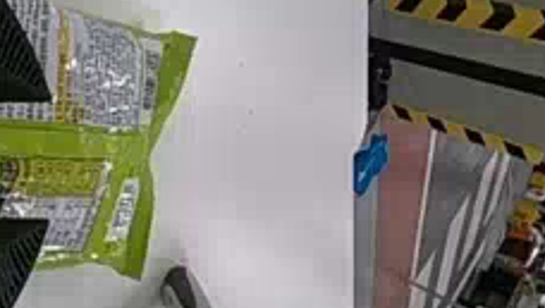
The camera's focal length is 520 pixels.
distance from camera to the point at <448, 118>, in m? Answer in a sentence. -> The range from the camera to the point at <448, 118> is 2.65 m.
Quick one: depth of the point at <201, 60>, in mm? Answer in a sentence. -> The range from the camera to the point at <201, 60> is 395 mm.
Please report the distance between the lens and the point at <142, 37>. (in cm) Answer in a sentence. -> From the lens, the point at <142, 37> is about 31 cm away.
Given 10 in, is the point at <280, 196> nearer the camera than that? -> no
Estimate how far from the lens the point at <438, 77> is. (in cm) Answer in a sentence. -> Along the camera's viewing axis, the point at <438, 77> is 256 cm out.
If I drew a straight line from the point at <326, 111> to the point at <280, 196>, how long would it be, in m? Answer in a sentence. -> The estimated distance from the point at <280, 196> to the point at <326, 111> is 0.11 m.
